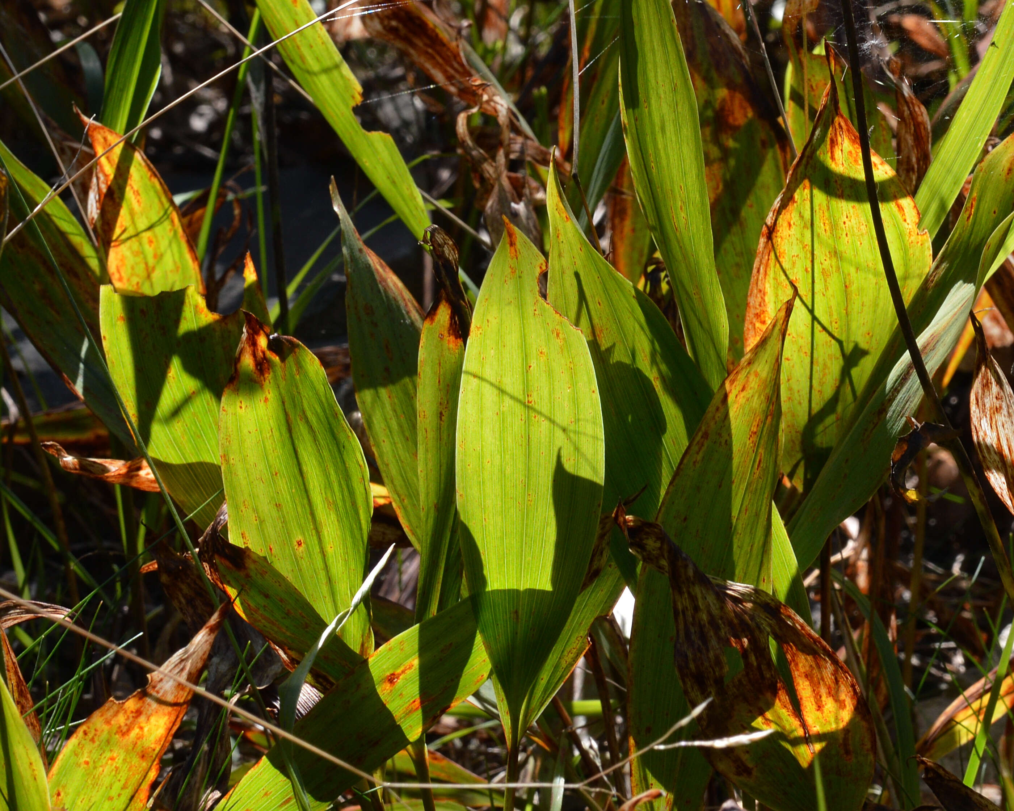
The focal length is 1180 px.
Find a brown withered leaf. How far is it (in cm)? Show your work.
Location: (912, 136)
Opposite edges: (903, 76), (914, 193)
Size in pixels = sqrt((914 - 903)^2 + (193 - 76)^2) = 118 px
Physical size: about 4.6 cm
Depth = focal length * physical size / size in pixels = 1180 * 4.6 / 118 = 46.0 cm
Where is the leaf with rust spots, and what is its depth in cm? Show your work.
Location: (524, 470)
Opposite edges: (508, 223), (516, 742)
Size in pixels = sqrt((516 - 508)^2 + (742 - 223)^2) = 519 px
Physical size: about 15.8 cm
Depth = focal length * physical size / size in pixels = 1180 * 15.8 / 519 = 35.9 cm
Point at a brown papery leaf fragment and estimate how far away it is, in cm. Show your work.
Location: (106, 468)
Opposite edges: (43, 449), (157, 483)
Size in pixels = sqrt((157 - 43)^2 + (483 - 449)^2) = 119 px
Physical size: about 4.5 cm
Depth = focal length * physical size / size in pixels = 1180 * 4.5 / 119 = 44.6 cm
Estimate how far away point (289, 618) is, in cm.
37.7
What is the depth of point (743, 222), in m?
0.47
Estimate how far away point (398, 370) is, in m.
0.44
